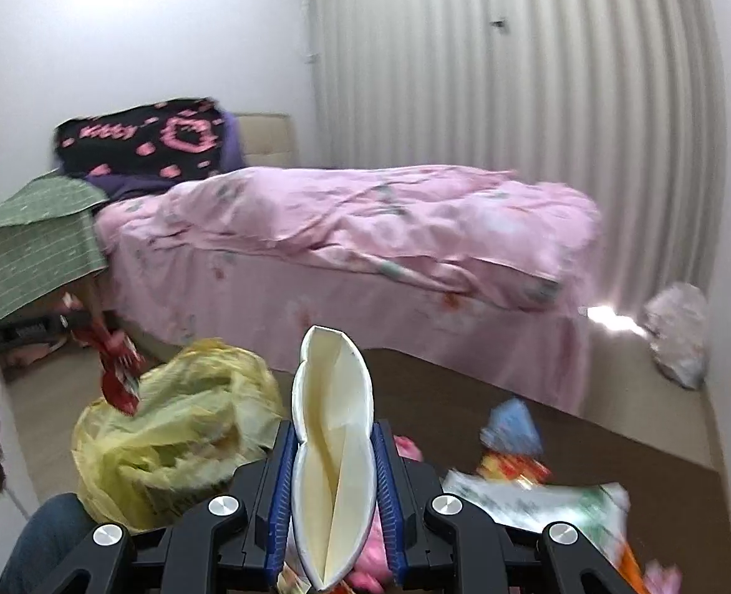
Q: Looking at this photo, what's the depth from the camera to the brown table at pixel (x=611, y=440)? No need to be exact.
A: About 0.38 m
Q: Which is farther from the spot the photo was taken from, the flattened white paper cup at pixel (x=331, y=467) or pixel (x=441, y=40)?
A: Pixel (x=441, y=40)
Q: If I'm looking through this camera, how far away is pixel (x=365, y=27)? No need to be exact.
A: About 2.28 m
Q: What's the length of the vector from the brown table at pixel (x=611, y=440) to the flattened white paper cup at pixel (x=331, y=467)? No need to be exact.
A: About 0.43 m
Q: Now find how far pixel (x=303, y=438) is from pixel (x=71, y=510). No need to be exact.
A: About 0.37 m
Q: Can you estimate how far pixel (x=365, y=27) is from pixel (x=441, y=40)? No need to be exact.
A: About 0.60 m
